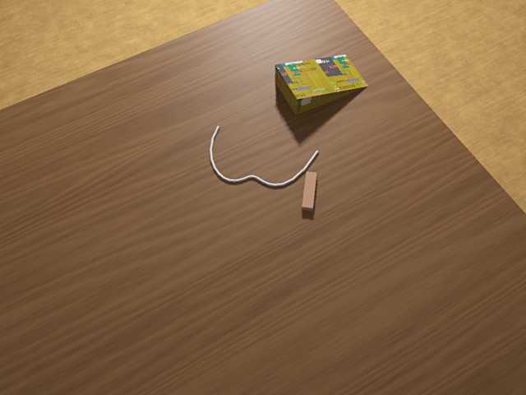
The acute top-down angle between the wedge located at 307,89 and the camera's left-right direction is 25 degrees.
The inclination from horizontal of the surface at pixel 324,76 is 17 degrees.
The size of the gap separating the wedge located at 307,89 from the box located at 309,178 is 5.7 inches.
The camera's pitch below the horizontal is 63 degrees.
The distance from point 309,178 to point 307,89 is 7.7 inches.
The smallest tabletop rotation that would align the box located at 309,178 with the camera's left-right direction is 82 degrees.
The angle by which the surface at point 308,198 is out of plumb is 90 degrees.
